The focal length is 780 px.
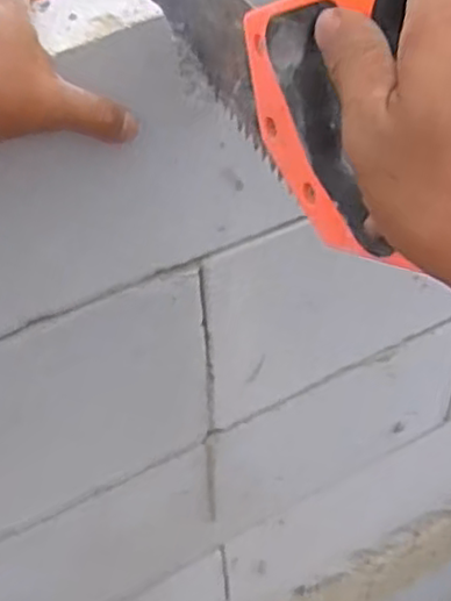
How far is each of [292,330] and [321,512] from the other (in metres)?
0.353

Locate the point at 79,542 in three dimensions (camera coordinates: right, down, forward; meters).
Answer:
(-0.122, 0.202, 0.654)

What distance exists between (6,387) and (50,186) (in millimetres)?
146

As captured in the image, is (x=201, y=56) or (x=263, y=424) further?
(x=263, y=424)

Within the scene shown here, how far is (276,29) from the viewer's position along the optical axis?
35.1 cm

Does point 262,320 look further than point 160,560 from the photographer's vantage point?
No

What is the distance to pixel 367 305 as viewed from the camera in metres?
0.663

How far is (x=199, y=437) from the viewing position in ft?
2.140

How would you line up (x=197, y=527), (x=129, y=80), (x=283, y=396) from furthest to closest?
(x=197, y=527) > (x=283, y=396) > (x=129, y=80)

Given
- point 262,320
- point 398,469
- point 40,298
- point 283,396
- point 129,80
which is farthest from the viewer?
point 398,469

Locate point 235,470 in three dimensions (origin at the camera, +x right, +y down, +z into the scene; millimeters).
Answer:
(9, 157, 725)

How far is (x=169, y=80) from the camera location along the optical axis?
426 mm

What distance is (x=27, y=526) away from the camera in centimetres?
60.3

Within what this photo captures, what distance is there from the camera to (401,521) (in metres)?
1.051

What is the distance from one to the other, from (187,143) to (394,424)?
50.1cm

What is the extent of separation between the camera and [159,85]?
16.77 inches

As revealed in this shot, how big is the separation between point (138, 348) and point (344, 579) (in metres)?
0.661

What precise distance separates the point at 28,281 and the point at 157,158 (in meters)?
0.107

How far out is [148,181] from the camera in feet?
1.522

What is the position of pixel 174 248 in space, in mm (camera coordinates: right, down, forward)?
(-33, -34, 507)

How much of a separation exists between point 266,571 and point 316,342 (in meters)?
0.382

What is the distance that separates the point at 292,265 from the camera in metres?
0.568
